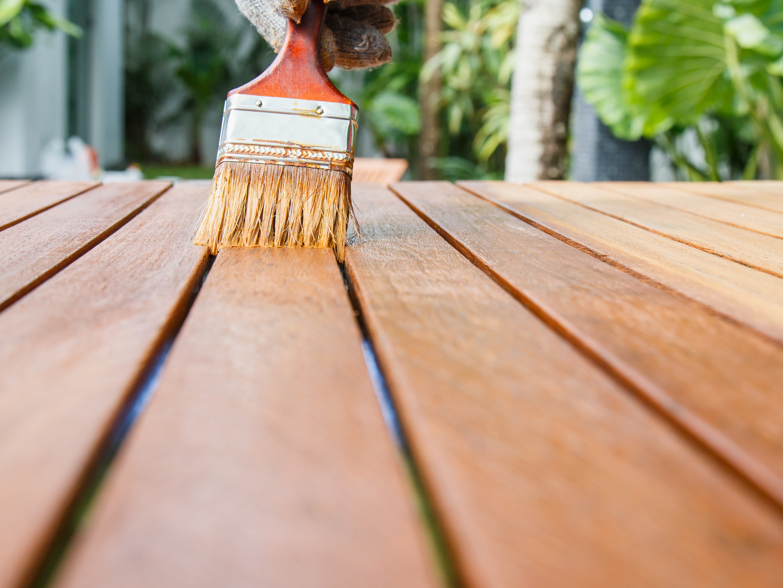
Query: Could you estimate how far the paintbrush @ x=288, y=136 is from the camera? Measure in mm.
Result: 449 mm
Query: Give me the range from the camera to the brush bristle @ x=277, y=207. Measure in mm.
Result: 436 mm
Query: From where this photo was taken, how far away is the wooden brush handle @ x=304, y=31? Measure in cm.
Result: 46.8 cm
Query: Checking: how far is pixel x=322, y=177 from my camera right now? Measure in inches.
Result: 17.3 in
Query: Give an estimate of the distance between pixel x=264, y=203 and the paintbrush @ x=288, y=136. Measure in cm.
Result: 3.9 cm
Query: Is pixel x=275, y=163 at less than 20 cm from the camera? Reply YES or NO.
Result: NO
